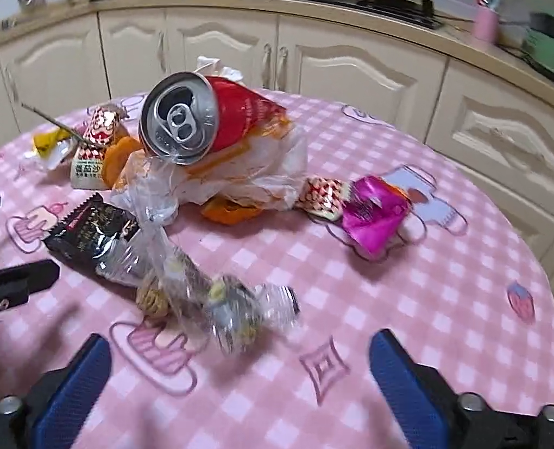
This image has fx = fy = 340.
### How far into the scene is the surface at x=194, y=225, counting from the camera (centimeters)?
About 21.1 cm.

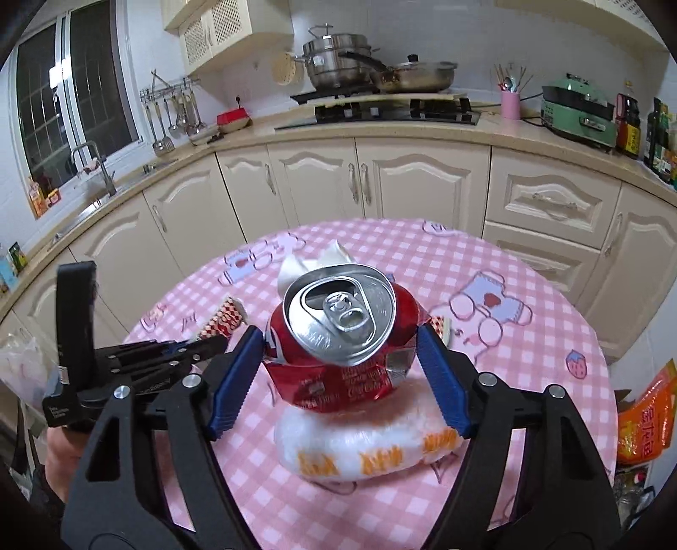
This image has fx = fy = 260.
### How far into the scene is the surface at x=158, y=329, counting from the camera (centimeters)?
About 27.3 cm.

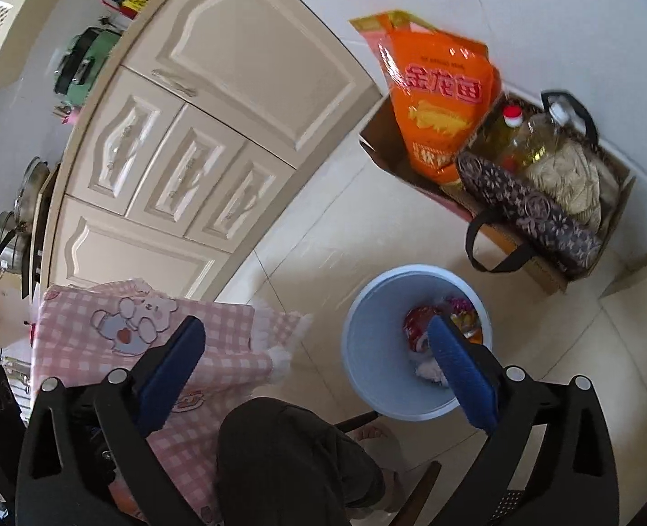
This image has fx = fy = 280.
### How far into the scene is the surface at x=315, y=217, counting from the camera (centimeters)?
About 94.2 cm.

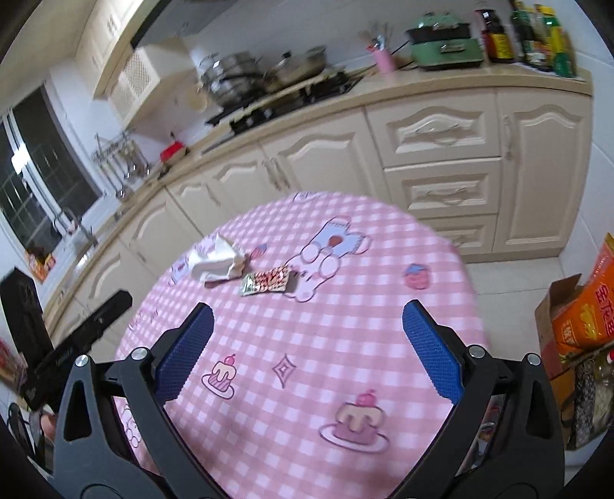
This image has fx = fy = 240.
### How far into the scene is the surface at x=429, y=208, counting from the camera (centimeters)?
About 76.0 cm.

